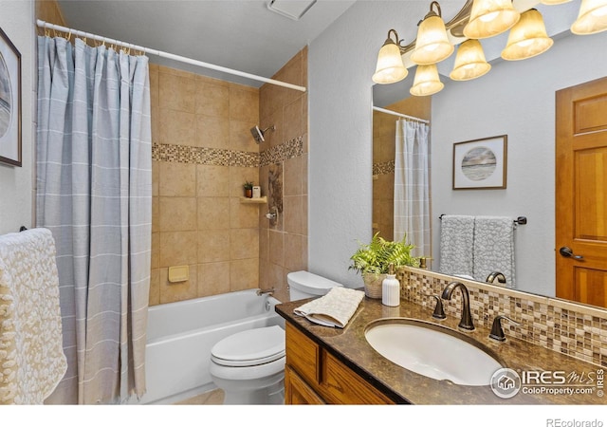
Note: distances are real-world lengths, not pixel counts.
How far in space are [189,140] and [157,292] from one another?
4.33ft

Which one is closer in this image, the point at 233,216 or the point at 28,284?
the point at 28,284

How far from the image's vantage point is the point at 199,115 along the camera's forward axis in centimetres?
237

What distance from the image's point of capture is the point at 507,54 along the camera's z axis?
2.89 ft

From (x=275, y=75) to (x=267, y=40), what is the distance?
49 centimetres

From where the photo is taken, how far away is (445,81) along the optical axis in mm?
1080

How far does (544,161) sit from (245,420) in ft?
3.41

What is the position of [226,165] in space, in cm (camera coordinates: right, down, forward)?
(-73, -45, 251)

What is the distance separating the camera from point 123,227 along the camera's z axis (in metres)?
1.53

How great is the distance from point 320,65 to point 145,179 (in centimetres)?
135

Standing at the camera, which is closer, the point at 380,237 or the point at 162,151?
the point at 380,237

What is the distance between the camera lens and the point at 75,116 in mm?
1428

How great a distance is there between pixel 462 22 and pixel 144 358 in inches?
90.7

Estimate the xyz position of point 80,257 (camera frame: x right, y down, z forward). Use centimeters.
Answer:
(-118, 23, 141)

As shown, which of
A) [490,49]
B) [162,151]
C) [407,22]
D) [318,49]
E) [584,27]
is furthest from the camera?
[162,151]

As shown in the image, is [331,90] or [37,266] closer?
[37,266]

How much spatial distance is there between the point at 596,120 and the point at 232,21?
1.82 meters

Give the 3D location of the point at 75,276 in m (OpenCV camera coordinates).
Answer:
(-1.21, 0.33, 1.41)

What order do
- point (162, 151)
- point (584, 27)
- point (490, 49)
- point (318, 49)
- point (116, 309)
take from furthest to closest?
point (162, 151) → point (318, 49) → point (116, 309) → point (490, 49) → point (584, 27)

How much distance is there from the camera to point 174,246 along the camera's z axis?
7.52 feet

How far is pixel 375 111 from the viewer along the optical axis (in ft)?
4.65

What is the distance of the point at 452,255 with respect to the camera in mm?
1061

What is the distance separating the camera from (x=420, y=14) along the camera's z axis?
3.84 feet
